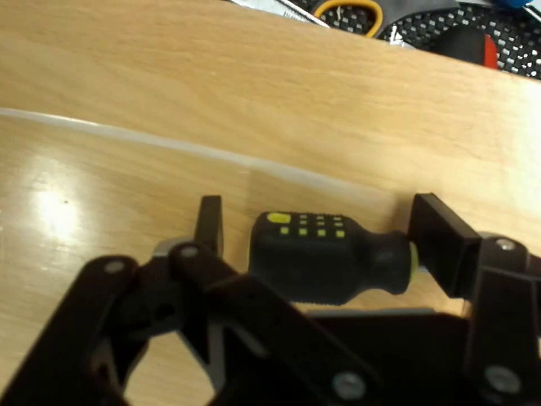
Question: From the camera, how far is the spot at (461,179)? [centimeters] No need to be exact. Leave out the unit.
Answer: 18

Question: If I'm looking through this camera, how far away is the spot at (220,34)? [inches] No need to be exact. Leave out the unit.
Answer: 7

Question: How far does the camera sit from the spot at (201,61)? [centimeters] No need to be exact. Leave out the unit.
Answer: 17

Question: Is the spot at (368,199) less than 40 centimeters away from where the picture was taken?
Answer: Yes.

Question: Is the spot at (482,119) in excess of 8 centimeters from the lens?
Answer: Yes.

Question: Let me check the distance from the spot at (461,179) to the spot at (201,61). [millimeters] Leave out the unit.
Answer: 120

